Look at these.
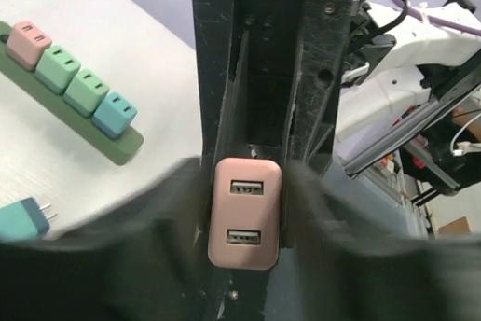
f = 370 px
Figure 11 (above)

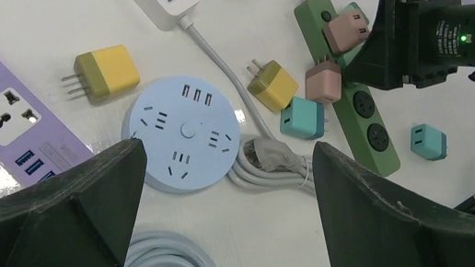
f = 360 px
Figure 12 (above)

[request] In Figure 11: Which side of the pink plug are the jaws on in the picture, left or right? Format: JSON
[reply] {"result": "right"}
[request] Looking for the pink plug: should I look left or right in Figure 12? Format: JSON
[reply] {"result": "right"}
